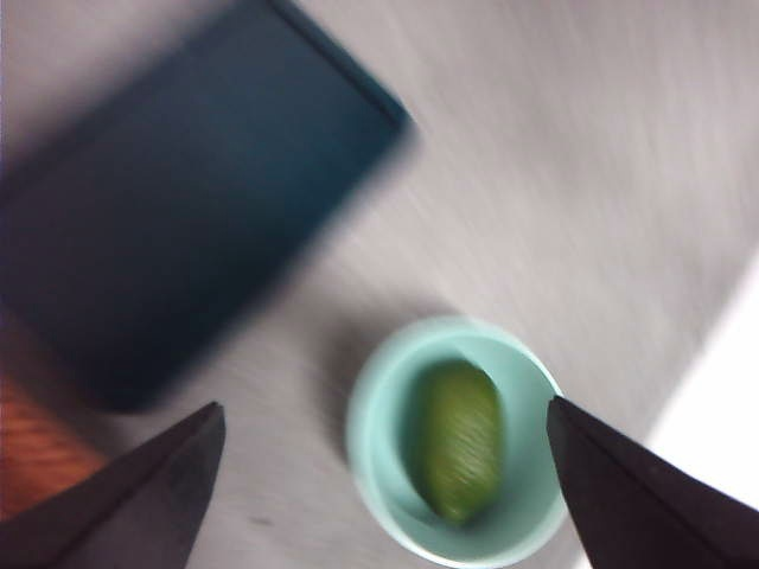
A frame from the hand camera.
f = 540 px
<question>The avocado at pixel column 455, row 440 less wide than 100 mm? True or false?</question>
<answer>True.</answer>
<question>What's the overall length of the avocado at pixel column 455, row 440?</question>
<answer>Around 8.6 cm, longest side.</answer>
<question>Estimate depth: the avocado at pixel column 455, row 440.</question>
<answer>Looks like 29.1 cm.</answer>
